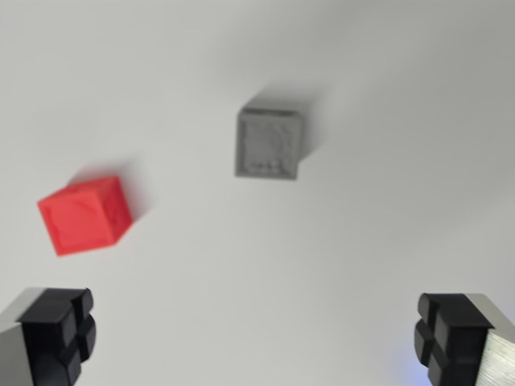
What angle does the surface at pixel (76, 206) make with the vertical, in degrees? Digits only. 89
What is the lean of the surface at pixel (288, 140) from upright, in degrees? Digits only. 86
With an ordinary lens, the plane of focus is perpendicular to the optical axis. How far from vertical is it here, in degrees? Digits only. 73
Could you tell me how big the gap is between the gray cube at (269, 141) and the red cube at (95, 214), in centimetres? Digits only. 12.0
